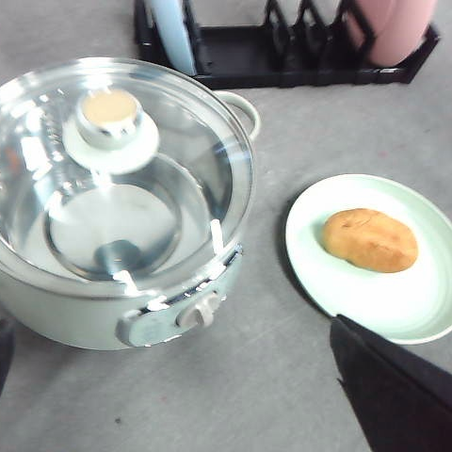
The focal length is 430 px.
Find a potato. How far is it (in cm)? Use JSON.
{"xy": [366, 237], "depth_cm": 44.2}
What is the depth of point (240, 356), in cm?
41.4
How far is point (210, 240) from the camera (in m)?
0.336
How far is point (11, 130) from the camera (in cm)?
37.4
